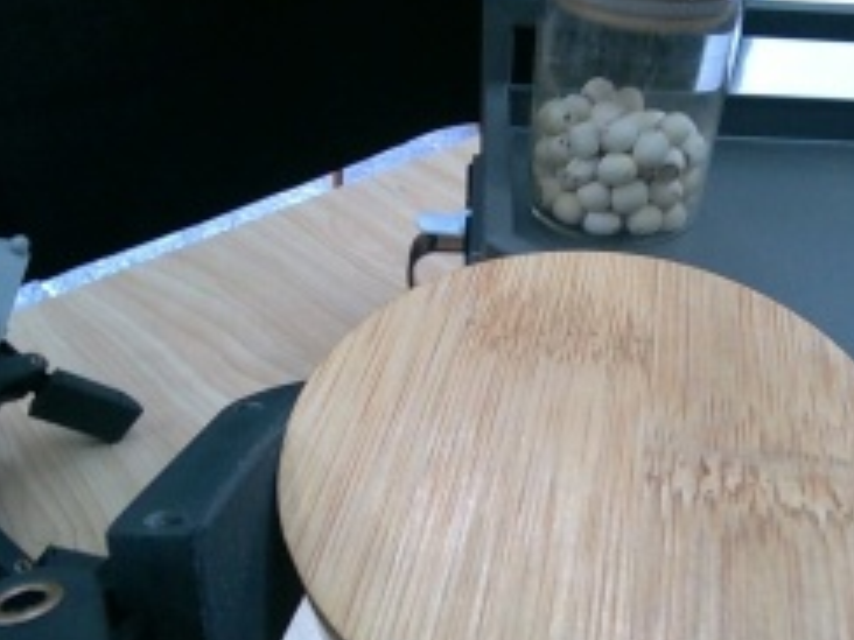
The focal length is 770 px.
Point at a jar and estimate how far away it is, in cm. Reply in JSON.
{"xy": [642, 26], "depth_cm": 21.4}
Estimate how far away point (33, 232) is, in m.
1.07
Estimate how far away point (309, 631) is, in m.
0.26
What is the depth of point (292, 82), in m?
1.27
